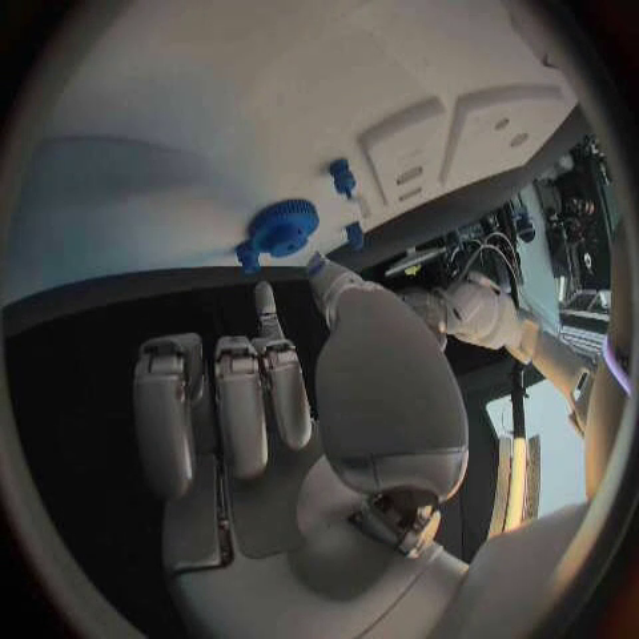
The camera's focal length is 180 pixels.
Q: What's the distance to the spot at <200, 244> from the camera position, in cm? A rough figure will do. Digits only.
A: 12
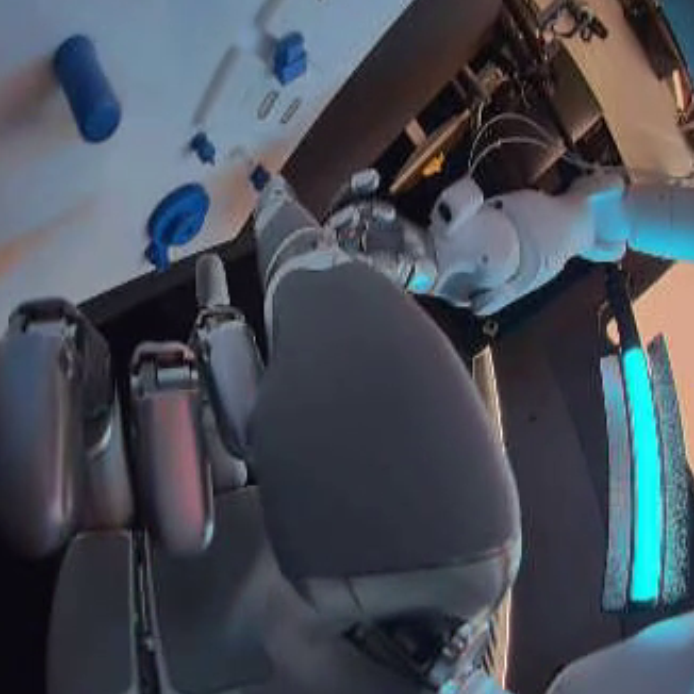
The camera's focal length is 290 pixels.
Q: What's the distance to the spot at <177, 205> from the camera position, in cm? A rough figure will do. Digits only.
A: 19
